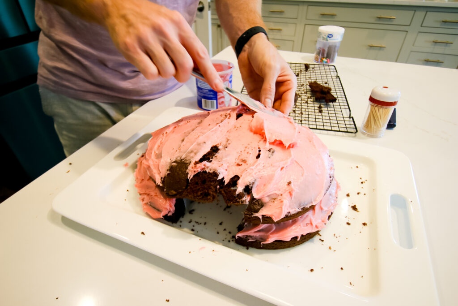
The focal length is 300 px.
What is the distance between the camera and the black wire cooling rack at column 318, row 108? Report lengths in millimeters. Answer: Close to 515 mm.
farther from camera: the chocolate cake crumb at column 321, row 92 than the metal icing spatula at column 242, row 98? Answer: Yep.
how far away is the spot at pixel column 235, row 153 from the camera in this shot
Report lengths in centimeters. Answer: Around 30.9 cm.
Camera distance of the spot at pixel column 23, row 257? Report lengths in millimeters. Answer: The depth is 292 mm.
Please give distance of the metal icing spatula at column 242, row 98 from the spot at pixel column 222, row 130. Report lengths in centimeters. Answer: 4.9 cm
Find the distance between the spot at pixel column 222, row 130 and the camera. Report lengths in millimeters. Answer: Roughly 328 mm from the viewpoint.
